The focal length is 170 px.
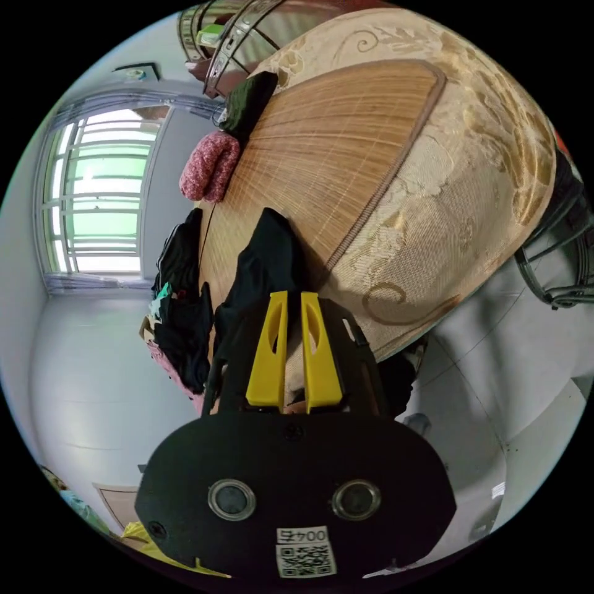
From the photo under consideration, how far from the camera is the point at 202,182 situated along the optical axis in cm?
59.9

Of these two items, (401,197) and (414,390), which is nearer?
(401,197)

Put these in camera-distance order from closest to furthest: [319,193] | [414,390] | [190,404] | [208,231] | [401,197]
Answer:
[401,197]
[319,193]
[414,390]
[208,231]
[190,404]

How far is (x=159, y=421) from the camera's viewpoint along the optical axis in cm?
134.8

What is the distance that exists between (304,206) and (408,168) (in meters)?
0.18

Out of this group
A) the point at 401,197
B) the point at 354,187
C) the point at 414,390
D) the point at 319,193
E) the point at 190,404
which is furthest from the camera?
the point at 190,404

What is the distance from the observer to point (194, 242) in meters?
1.12

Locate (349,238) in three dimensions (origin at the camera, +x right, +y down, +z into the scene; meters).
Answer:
(0.072, -0.081, 0.211)

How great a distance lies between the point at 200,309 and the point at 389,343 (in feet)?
3.25

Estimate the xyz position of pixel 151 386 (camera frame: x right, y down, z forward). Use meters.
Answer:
(-1.867, 1.117, 1.616)

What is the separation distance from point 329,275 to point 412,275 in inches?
4.32

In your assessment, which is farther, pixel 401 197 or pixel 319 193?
pixel 319 193

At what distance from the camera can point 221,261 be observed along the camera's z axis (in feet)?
2.20

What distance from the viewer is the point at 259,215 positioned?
420mm

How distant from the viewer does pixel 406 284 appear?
0.18m

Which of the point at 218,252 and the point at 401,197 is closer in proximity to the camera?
the point at 401,197

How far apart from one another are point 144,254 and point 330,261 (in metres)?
3.32

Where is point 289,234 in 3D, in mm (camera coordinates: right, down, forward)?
(-10, -110, 277)

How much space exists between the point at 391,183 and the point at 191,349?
120.2 cm

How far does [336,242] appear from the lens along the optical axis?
0.752ft

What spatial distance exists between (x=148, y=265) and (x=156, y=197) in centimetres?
121.8

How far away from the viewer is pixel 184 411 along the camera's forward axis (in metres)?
1.55

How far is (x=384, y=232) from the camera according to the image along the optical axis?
174 millimetres
